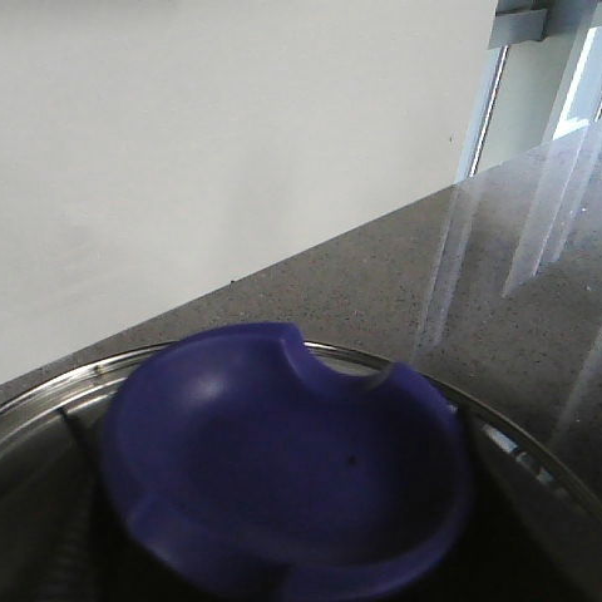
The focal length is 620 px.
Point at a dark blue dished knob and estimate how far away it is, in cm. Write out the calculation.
Pixel: (281, 477)
Opposite edges: (102, 462), (467, 462)
Apparent size = 467 − 102 = 365 px
Real size ≈ 5.2 cm
Depth = focal length × real size ÷ apparent size = 620 × 5.2 ÷ 365 = 8.8 cm
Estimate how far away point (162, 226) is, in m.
0.450
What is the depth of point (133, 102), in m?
0.394
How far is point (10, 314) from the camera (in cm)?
39.8
